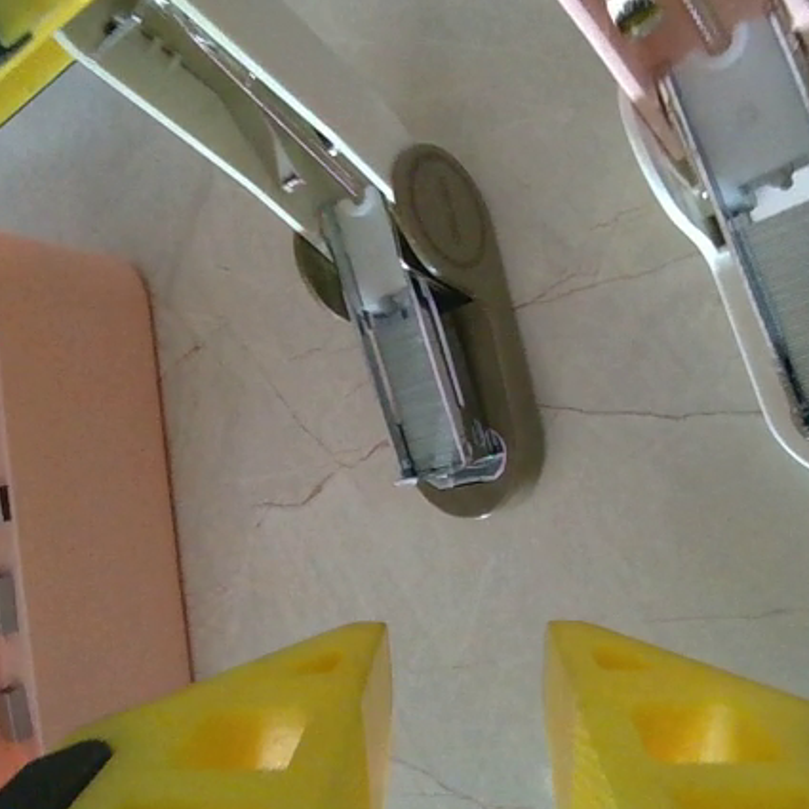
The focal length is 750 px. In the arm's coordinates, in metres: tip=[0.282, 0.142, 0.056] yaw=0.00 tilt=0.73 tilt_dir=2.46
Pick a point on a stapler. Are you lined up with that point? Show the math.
Stapler: at (768, 157)
Where the gripper would land if lowered vertically: (615, 571)
Gap right in the image ≈ 0.030 m
Gap up in the image ≈ 0.063 m
Image right, in the arm's axes = (cos(yaw), sin(yaw)) = (cos(0.00), sin(0.00)) = (1.000, 0.000)
Image up, in the arm's axes = (-sin(yaw), cos(yaw)) = (0.000, 1.000)
Move = gap right × image right + gap up × image up = 0.030 × (1.000, 0.000) + 0.063 × (0.000, 1.000) = (0.030, 0.063) m
New position = tip + move = (0.282, 0.142) + (0.030, 0.063) = (0.312, 0.205) m
Length of the move = √(0.030² + 0.063²) = 0.070 m
Lined up (within 0.02 m)? 0.070 ≥ 0.02, so no
